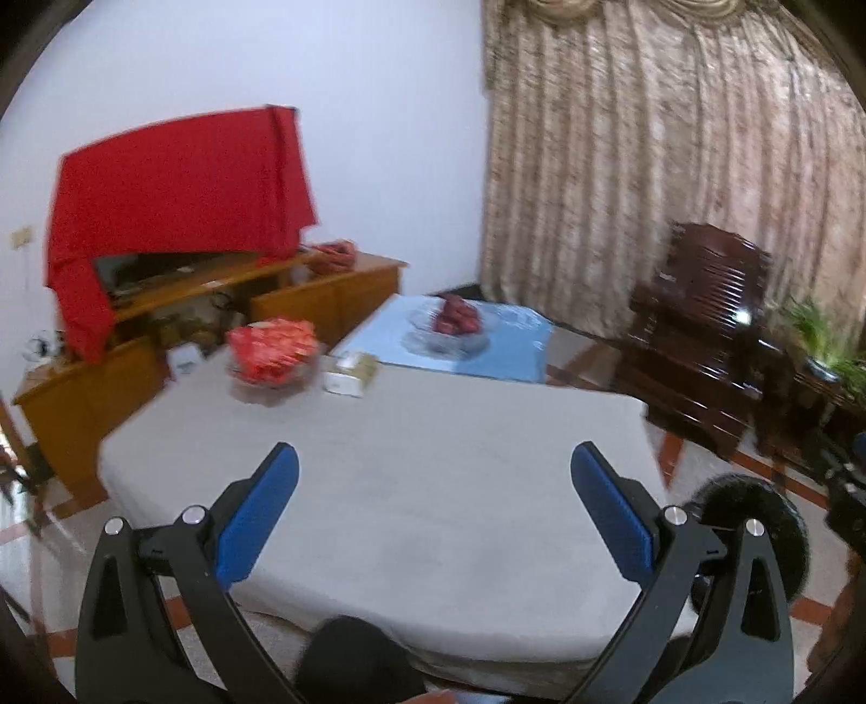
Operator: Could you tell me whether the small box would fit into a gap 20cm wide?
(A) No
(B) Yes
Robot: B
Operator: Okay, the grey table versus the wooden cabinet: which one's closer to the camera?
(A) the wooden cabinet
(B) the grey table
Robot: B
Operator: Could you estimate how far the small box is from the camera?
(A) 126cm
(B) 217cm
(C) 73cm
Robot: C
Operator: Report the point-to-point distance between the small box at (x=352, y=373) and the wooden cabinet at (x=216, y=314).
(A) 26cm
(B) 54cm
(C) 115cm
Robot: C
